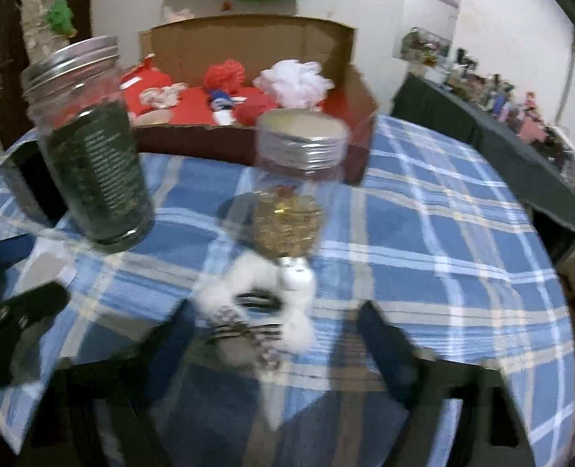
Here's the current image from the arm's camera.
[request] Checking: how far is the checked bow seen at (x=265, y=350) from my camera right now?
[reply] The camera is 0.098 metres from the checked bow seen at (x=265, y=350).
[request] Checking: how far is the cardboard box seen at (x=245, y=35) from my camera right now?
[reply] The camera is 0.305 metres from the cardboard box seen at (x=245, y=35).
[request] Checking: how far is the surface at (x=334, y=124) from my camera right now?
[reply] The camera is 0.103 metres from the surface at (x=334, y=124).
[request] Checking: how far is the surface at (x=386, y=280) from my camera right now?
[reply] The camera is 0.139 metres from the surface at (x=386, y=280).
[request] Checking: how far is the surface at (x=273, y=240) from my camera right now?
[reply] The camera is 0.134 metres from the surface at (x=273, y=240).
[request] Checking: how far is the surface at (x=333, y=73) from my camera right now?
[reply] The camera is 0.340 metres from the surface at (x=333, y=73).
